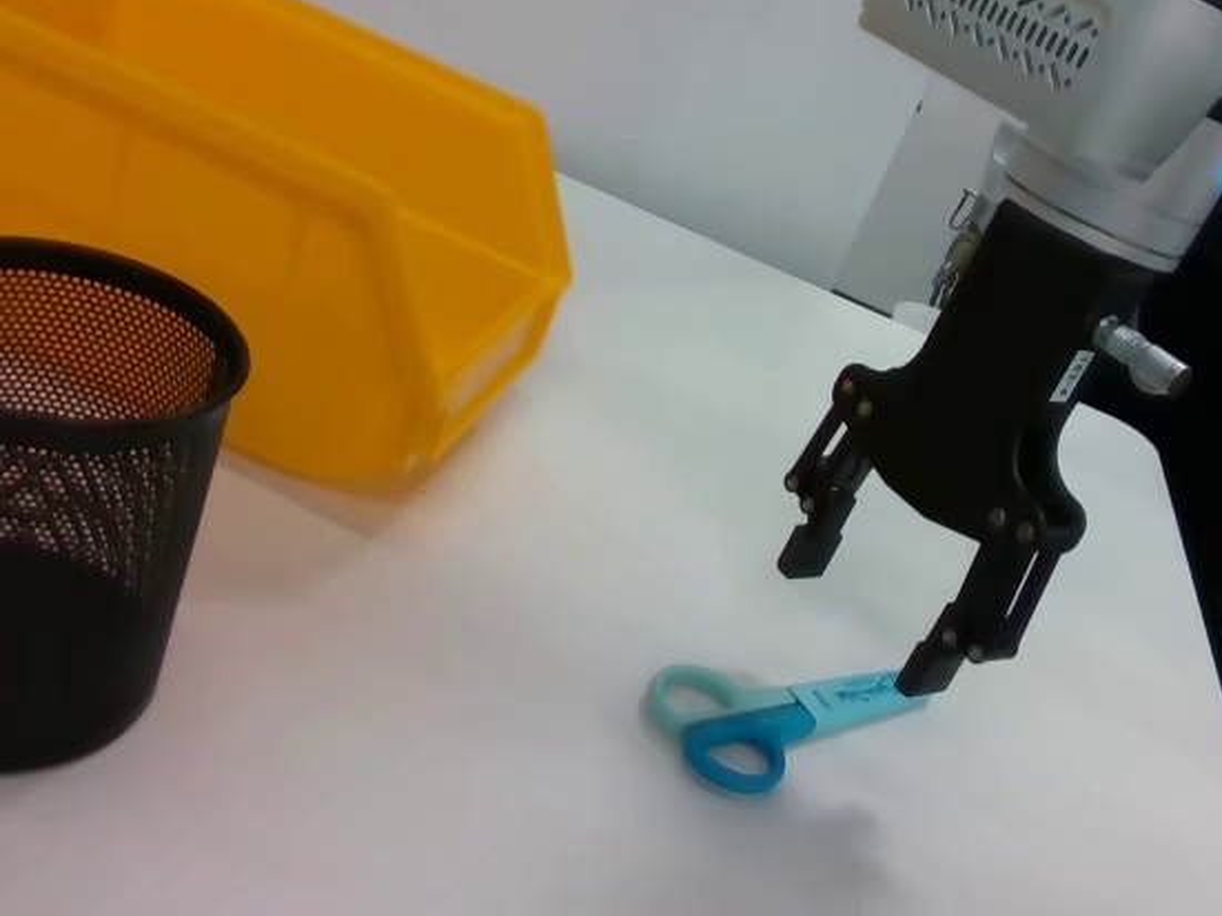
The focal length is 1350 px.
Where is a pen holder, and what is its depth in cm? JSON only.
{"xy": [89, 495], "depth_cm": 29.5}
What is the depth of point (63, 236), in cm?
44.3
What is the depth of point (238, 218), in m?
0.423
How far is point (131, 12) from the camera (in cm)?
54.1
